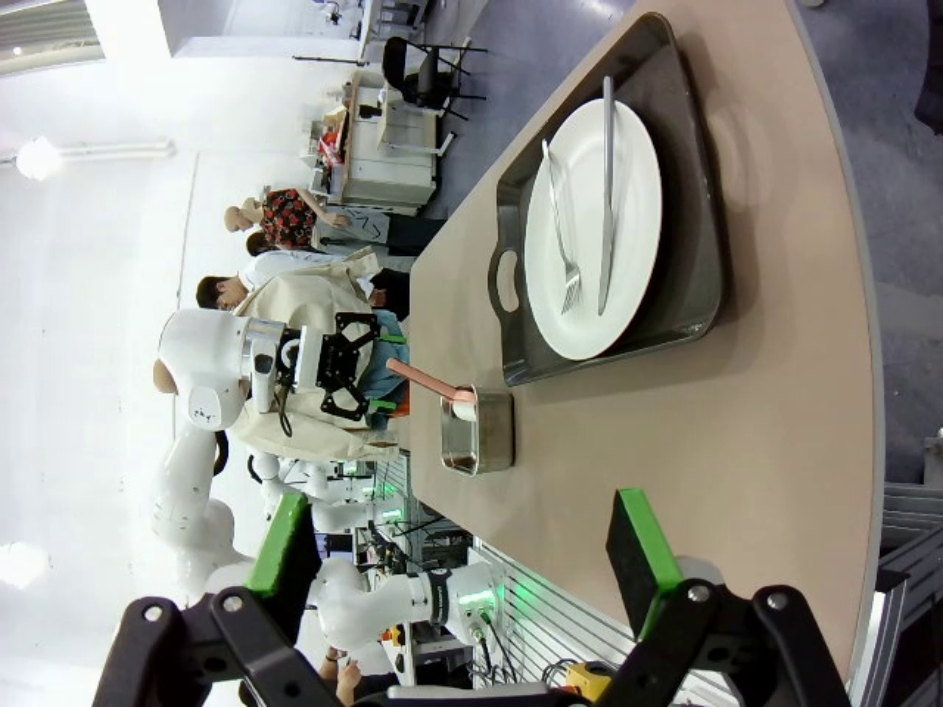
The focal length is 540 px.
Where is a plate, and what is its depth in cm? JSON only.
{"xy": [581, 332], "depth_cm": 51.8}
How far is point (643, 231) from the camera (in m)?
0.42
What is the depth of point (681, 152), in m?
0.40
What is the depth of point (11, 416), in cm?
312.8
